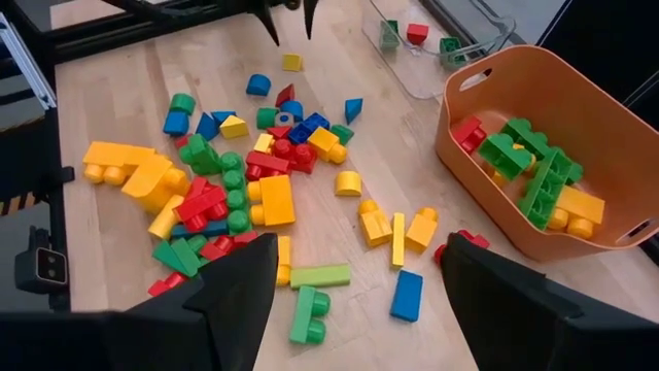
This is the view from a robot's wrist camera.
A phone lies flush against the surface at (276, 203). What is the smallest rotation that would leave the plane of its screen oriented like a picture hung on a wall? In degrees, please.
Approx. 82°.

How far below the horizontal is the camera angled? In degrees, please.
Approx. 62°.

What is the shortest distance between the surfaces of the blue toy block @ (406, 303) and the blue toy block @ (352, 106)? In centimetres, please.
Approx. 24.5 centimeters.

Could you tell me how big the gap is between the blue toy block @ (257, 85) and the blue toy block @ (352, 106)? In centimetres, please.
Approx. 13.8 centimeters.

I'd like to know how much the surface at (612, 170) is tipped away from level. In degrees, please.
Approx. 83°.

